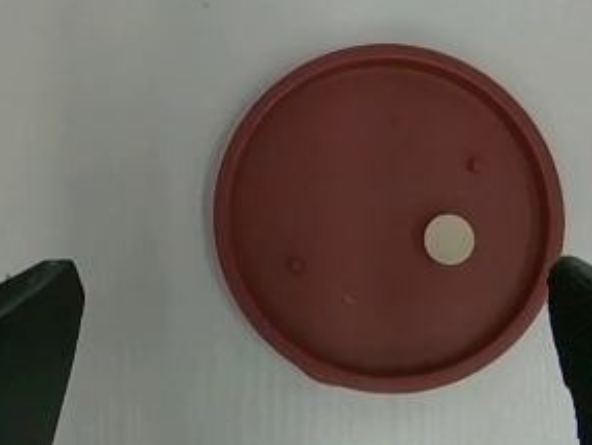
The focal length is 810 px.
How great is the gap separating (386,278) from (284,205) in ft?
0.17

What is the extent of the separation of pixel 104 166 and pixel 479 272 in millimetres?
164

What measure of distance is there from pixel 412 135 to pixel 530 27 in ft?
0.24

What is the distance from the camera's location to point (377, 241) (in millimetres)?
340

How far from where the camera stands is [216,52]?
1.143ft

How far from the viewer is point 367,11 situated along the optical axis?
0.35 meters

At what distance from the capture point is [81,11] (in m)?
0.35

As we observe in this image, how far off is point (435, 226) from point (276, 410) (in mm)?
100

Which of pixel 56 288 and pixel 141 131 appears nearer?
pixel 56 288

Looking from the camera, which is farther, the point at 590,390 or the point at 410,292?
the point at 410,292

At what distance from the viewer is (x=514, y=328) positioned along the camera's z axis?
13.05 inches

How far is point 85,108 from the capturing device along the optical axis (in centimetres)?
34.4

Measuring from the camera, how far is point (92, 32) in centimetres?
34.7

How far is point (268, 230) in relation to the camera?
0.34m

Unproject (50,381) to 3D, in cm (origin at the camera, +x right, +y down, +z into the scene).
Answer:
(-4.1, 2.7, 13.8)

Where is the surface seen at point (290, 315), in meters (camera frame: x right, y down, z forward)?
(-0.002, 0.038, 0.336)

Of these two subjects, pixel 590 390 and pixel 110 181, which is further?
pixel 110 181

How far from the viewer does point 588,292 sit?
12.8 cm

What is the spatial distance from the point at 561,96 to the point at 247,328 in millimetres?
170

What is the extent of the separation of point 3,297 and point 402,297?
23.2 centimetres

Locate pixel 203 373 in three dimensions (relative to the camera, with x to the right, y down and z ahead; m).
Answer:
(-0.038, 0.061, 0.336)
